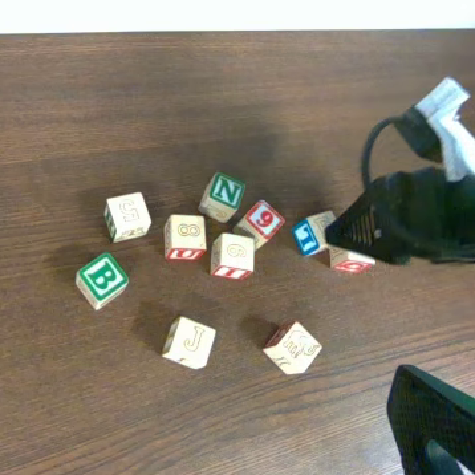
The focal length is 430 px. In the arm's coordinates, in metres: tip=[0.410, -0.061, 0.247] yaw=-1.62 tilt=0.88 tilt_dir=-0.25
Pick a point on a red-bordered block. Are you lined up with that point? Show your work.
Red-bordered block: at (178, 254)
Spot straight below the gripper: (99, 414)
Offset right in the image ≈ 0.056 m
Offset up in the image ≈ 0.129 m
Image right, in the arm's axes = (cos(yaw), sin(yaw)) = (cos(-1.62), sin(-1.62)) = (-0.049, -0.999)
Image up, in the arm's axes = (-sin(yaw), cos(yaw)) = (0.999, -0.049)
Move = offset right × image right + offset up × image up = 0.056 × (-0.049, -0.999) + 0.129 × (0.999, -0.049) = (0.126, -0.062) m
New position = tip + move = (0.410, -0.061) + (0.126, -0.062) = (0.536, -0.123) m
Length of the move = √(0.126² + (-0.062)²) = 0.140 m
Lined up (within 0.02 m)? 0.140 ≥ 0.02, so no
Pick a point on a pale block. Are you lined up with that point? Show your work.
Pale block: at (190, 337)
Spot straight below the gripper: (99, 414)
Offset right in the image ≈ 0.063 m
Offset up in the image ≈ 0.055 m
Image right, in the arm's axes = (cos(yaw), sin(yaw)) = (cos(-1.62), sin(-1.62)) = (-0.049, -0.999)
Image up, in the arm's axes = (-sin(yaw), cos(yaw)) = (0.999, -0.049)
Move = offset right × image right + offset up × image up = 0.063 × (-0.049, -0.999) + 0.055 × (0.999, -0.049) = (0.052, -0.066) m
New position = tip + move = (0.410, -0.061) + (0.052, -0.066) = (0.462, -0.127) m
Length of the move = √(0.052² + (-0.066)²) = 0.084 m
Lined up (within 0.02 m)? 0.084 ≥ 0.02, so no
